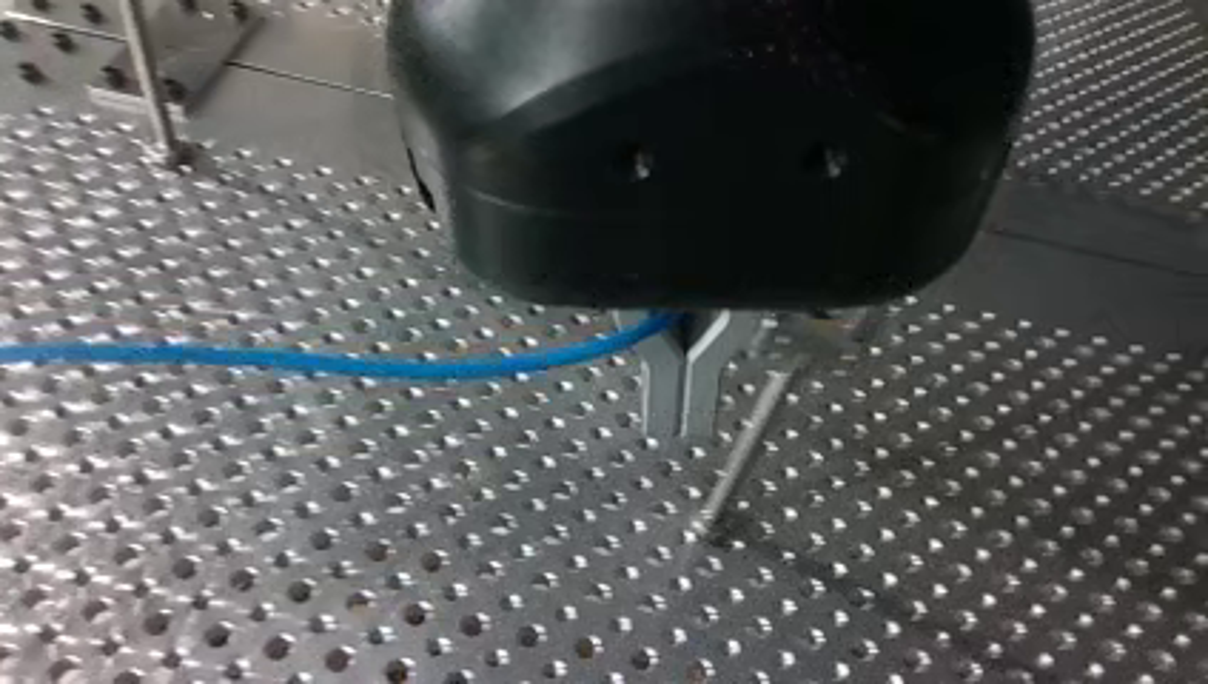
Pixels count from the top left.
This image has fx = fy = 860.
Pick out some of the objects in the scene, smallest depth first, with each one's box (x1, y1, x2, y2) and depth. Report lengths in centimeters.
metal rod: [692, 365, 801, 533]; 30.8 cm
metal rod: [120, 0, 182, 165]; 41.0 cm

